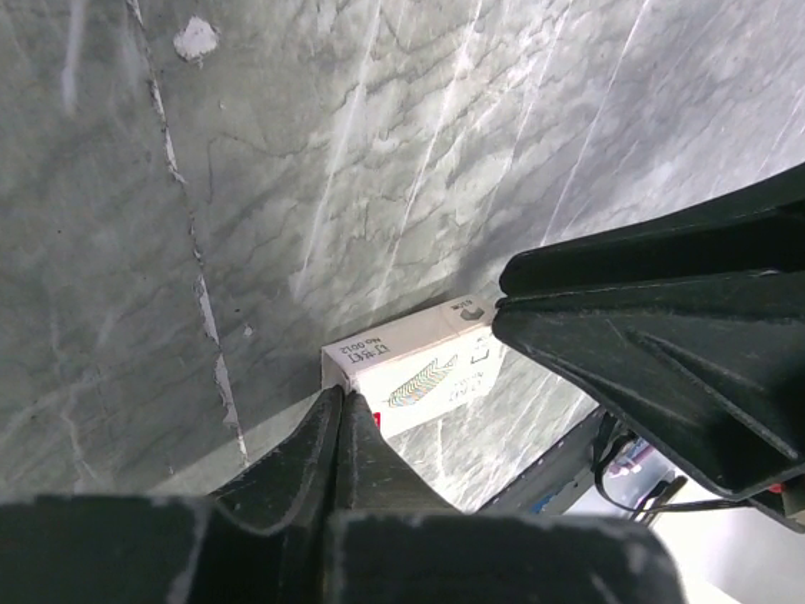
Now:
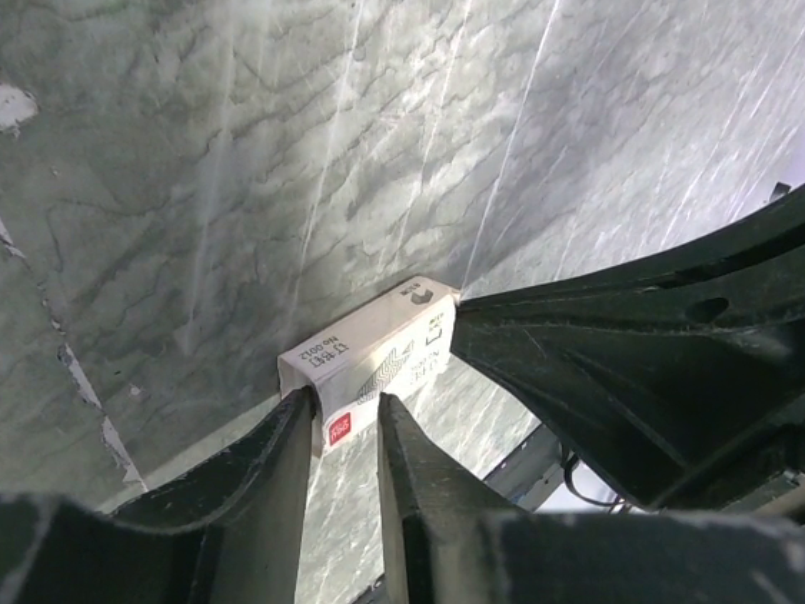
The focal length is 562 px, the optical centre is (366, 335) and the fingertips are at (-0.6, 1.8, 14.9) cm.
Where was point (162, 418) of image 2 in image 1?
[265, 363]
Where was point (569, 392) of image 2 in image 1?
[651, 384]
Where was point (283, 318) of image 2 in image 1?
[379, 278]
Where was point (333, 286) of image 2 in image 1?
[425, 252]
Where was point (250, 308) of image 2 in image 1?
[354, 263]
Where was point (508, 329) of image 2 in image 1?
[587, 320]
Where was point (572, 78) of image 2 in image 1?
[652, 72]
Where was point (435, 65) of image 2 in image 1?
[539, 44]
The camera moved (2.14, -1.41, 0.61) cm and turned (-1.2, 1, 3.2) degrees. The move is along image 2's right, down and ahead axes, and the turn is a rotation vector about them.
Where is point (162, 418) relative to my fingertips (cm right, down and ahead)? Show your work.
Same point in image 1: (265, 363)
Lens distortion: small
Corrected for the turn = (265, 363) rotated by (1.2, -1, -3.2) degrees = (256, 357)
Shift in x = 256 - 162 = 94 px
Pixels from centre = 256 - 366 = -110 px
Depth = (focal length · move right - pixels from centre · move ahead) / shift = (562 · 2.14 - (-110) · 0.61) / 94 = (1202.68 - (-67.1)) / 94 = 1269.78 / 94 = 13.5 cm
Right of the camera = (x - centre x) · depth / focal length = (162 - 366) · 13.5 / 562 = -4.9 cm
Down from the camera = (y - centre y) · depth / focal length = (418 - 335) · 13.5 / 562 = 2.0 cm
Offset = (right, down, depth) - fingertips = (-4.9, 2.0, 13.5) - (-0.6, 1.8, 14.9) = (-4.3, 0.2, -1.4) cm
Between the fingers? maybe
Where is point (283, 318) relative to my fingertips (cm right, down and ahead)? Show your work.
Same point in image 1: (379, 278)
Lens distortion: small
Corrected for the turn = (379, 278) rotated by (1.2, -1, -3.2) degrees = (366, 266)
Shift in x = 366 - 283 = 83 px
Pixels from centre = 366 - 366 = 0 px
Depth = (focal length · move right - pixels from centre · move ahead) / shift = (562 · 2.14 - 0 · 0.61) / 83 = (1202.68 - 0) / 83 = 1202.68 / 83 = 14.5 cm
Right of the camera = (x - centre x) · depth / focal length = (283 - 366) · 14.5 / 562 = -2.1 cm
Down from the camera = (y - centre y) · depth / focal length = (318 - 335) · 14.5 / 562 = -0.4 cm
Offset = (right, down, depth) - fingertips = (-2.1, -0.4, 14.5) - (-0.6, 1.8, 14.9) = (-1.5, -2.2, -0.4) cm
Between the fingers? maybe
